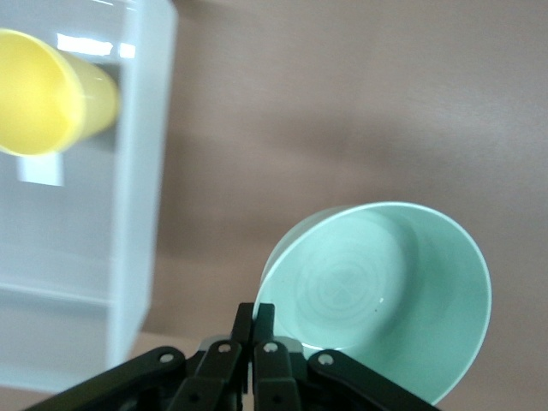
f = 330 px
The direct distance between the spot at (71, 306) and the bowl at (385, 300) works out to 0.309 m.
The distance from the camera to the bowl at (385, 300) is 0.207 m.
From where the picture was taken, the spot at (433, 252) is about 0.182 m away.
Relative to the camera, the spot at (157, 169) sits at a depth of 0.293 m.
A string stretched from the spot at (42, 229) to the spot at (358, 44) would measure 0.340 m.
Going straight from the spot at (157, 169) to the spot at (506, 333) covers 0.409 m.
